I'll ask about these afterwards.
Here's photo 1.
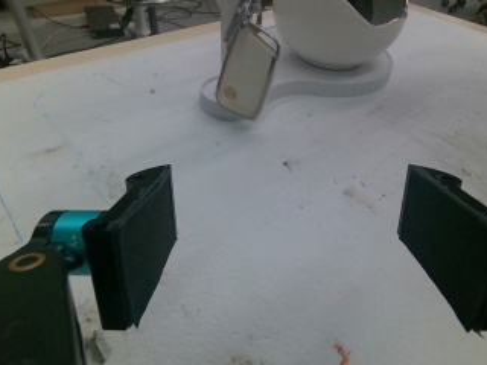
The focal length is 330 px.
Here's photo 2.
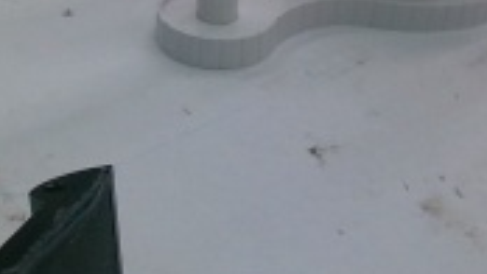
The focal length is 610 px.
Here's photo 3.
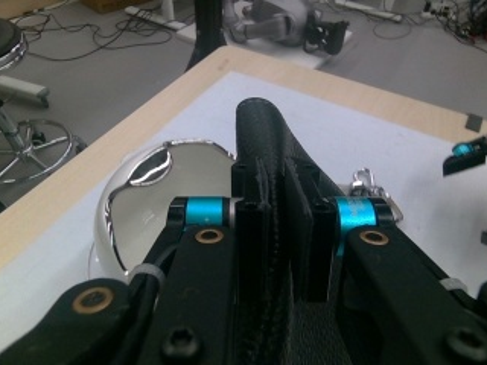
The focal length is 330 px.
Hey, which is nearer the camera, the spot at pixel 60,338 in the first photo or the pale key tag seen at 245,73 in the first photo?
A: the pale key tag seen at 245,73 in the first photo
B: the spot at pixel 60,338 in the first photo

B: the spot at pixel 60,338 in the first photo

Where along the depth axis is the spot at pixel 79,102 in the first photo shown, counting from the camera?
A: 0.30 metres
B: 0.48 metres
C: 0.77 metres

A: 0.30 metres

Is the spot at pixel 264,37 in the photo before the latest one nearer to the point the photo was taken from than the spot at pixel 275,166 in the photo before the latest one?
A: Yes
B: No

B: No

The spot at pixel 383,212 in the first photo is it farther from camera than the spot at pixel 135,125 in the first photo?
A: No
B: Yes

A: No

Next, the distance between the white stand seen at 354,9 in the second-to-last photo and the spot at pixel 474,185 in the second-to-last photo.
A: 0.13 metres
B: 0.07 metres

A: 0.13 metres

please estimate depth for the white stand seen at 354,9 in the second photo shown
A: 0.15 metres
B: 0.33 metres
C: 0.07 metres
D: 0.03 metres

B: 0.33 metres

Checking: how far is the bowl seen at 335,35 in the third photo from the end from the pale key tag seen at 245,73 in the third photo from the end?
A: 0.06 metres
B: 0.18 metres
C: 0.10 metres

C: 0.10 metres

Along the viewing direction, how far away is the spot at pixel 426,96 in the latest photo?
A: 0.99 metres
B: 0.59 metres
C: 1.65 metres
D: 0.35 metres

C: 1.65 metres

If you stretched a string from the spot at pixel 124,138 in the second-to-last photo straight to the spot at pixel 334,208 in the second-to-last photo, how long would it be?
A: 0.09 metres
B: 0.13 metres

A: 0.09 metres

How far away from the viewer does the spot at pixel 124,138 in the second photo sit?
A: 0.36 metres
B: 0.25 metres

B: 0.25 metres

